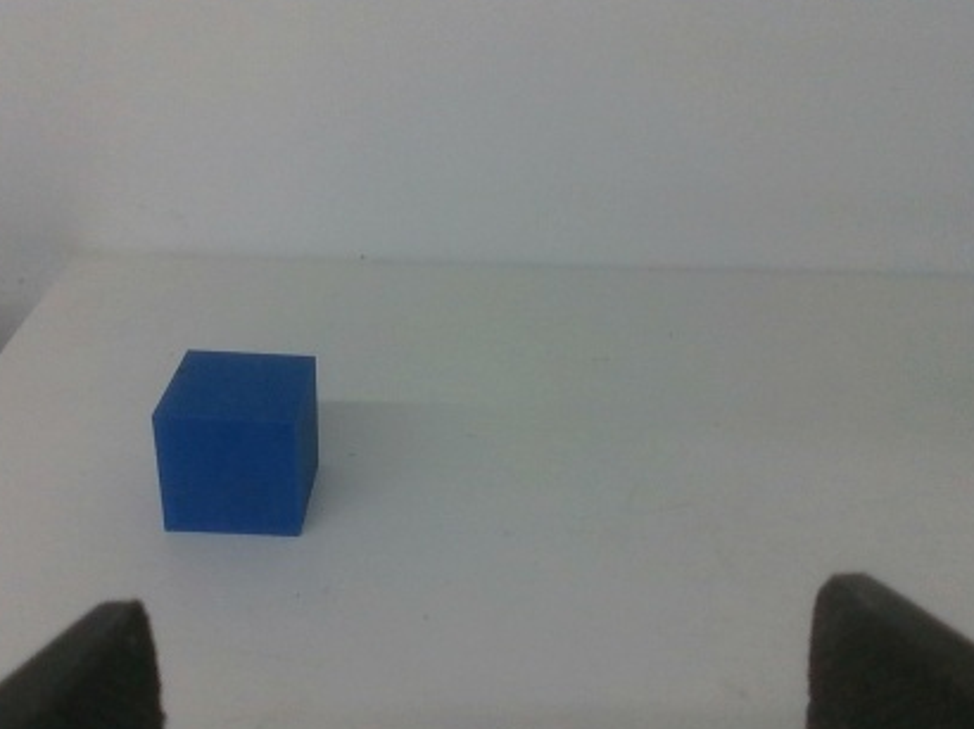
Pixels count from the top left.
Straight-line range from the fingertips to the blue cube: 27.9 cm.
